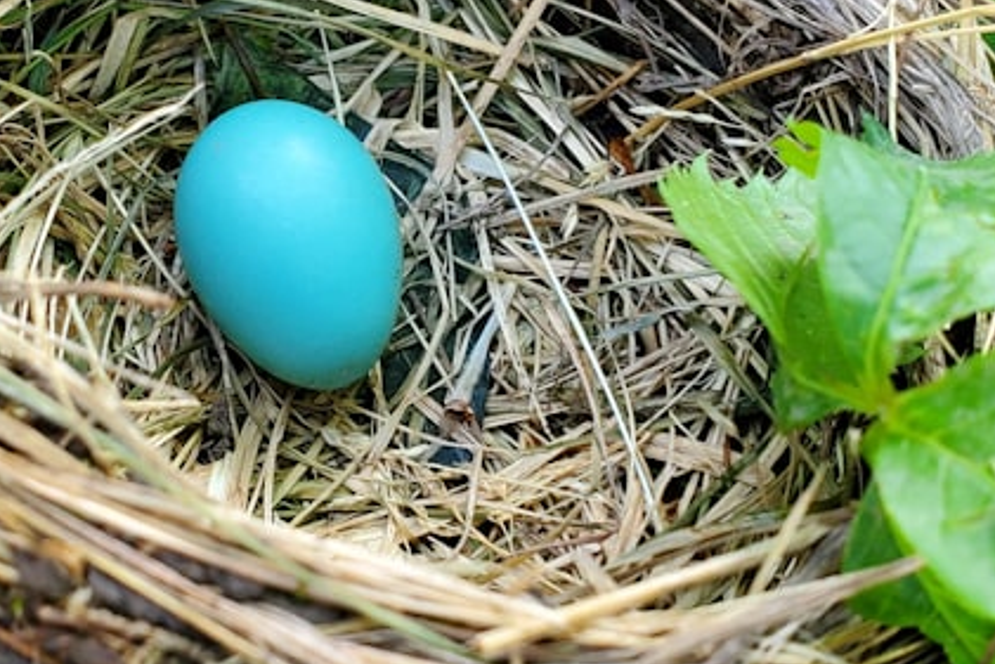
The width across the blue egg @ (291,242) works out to 2.3 cm.
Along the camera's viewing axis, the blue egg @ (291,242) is 23.4 cm out.
